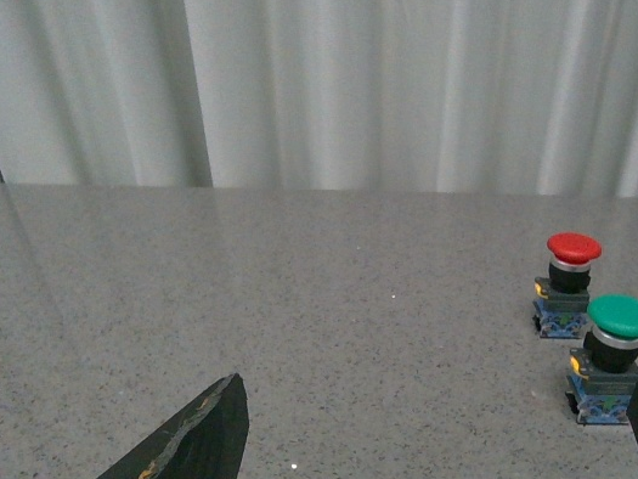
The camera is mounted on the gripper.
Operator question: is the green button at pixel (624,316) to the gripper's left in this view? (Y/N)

N

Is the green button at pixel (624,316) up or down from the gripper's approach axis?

down

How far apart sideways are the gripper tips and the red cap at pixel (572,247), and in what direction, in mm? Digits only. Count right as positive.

123

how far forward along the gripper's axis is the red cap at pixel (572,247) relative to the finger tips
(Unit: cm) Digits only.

23.3

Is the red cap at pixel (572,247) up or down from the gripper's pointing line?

down

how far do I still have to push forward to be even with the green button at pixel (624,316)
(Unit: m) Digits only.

0.142

